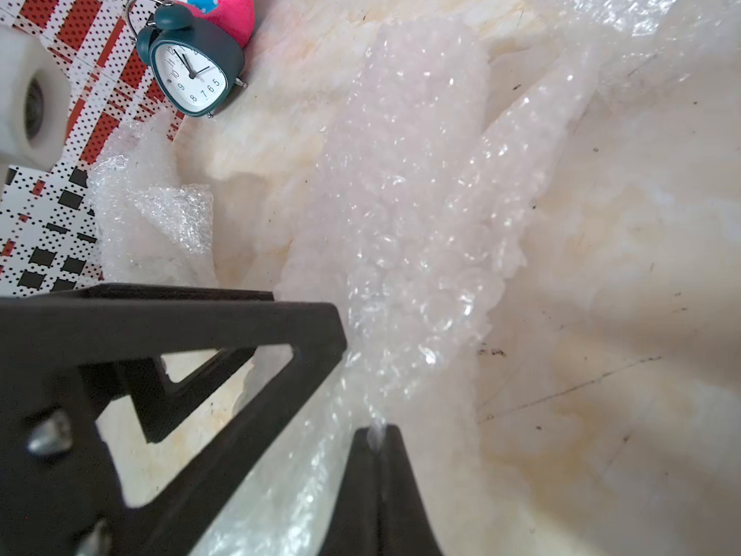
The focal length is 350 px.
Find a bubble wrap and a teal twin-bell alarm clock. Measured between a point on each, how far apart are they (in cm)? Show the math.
Bubble wrap: pixel (152, 214), depth ≈ 29.6 cm
Teal twin-bell alarm clock: pixel (193, 55), depth ≈ 36.4 cm
Gap across the image ≈ 16.5 cm
Depth gap = 36.4 − 29.6 = 6.8 cm
Straight-line distance = √(gap across the image² + depth gap²) = √(16.5² + 6.8²) = 17.8 cm
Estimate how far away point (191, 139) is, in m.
0.457
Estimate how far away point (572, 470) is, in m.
0.128
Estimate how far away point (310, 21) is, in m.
0.361
